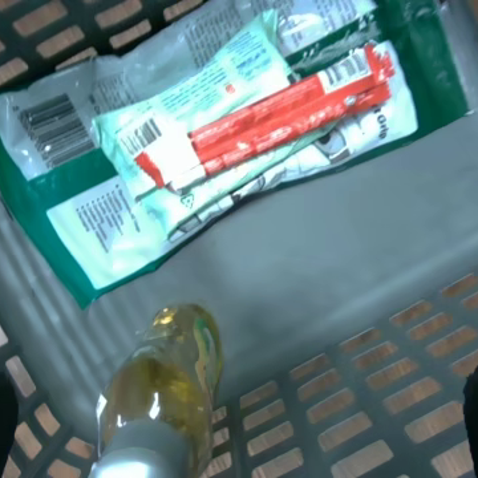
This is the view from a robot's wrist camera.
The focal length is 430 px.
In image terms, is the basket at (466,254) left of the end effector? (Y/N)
N
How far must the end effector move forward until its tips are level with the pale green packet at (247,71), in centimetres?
around 19.1 centimetres
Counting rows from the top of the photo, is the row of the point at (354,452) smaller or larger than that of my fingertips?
larger
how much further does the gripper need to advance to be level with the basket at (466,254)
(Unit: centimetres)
around 17.9 centimetres
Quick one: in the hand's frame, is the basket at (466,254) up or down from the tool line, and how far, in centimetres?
down 6.1 centimetres
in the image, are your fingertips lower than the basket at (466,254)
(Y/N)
Y
